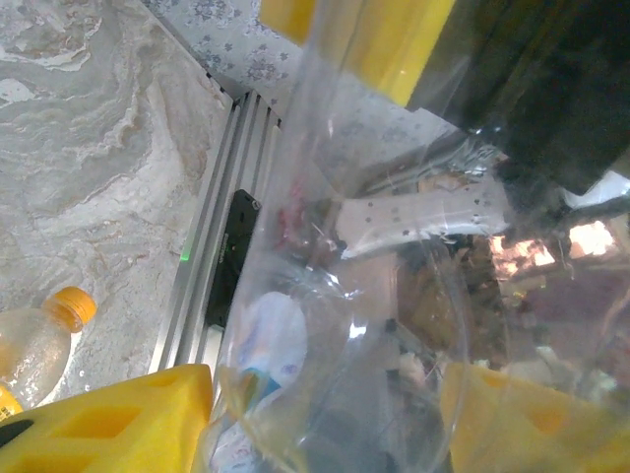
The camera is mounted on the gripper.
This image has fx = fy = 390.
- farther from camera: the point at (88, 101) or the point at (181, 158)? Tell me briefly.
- The point at (181, 158) is further.
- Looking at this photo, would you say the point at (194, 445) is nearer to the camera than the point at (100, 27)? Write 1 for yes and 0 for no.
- 1
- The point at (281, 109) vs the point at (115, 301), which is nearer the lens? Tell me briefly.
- The closer one is the point at (115, 301).
